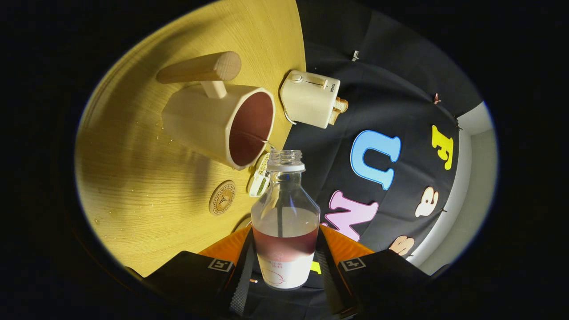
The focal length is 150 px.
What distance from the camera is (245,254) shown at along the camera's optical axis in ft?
0.275

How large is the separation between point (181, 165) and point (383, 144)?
83.1 cm

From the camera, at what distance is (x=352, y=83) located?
68.5 cm

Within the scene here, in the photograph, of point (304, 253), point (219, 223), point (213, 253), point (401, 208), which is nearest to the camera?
point (213, 253)

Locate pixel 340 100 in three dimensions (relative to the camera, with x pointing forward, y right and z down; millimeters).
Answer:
(411, 170, -244)

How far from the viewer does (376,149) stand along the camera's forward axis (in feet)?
2.167

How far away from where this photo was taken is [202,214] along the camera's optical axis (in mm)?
198

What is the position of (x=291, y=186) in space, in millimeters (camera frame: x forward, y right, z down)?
(108, 3, 18)

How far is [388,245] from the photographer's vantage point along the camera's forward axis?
2.089 ft

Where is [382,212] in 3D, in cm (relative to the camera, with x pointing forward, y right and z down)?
(64.9, 52.6, 29.7)

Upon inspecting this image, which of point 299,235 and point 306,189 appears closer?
point 299,235

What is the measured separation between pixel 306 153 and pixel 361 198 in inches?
15.57

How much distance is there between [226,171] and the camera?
0.788 feet

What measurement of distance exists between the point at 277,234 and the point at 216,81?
0.401ft

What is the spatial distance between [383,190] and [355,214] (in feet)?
0.698

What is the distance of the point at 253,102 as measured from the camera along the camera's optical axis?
0.110 m

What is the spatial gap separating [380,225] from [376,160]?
1.403ft

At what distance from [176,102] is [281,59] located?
0.344 metres

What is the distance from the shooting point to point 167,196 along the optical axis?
0.121 m

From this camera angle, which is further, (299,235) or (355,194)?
(355,194)

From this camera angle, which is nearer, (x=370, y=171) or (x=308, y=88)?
(x=308, y=88)

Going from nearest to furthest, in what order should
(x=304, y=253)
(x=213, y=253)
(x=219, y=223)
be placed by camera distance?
(x=213, y=253), (x=304, y=253), (x=219, y=223)

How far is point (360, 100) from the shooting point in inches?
26.58
